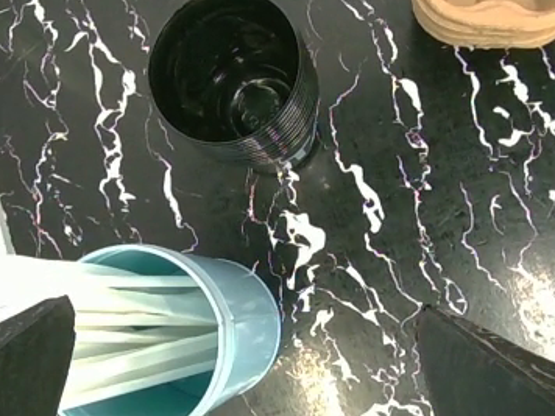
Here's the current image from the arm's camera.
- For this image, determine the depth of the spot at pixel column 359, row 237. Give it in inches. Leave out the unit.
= 17.6
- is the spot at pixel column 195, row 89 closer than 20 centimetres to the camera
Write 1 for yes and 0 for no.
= 0
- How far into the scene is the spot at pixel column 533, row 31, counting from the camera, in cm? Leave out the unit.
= 37.9
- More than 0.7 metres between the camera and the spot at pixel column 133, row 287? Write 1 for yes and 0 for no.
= 0
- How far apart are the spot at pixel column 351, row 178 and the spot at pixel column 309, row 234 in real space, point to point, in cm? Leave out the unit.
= 5.2
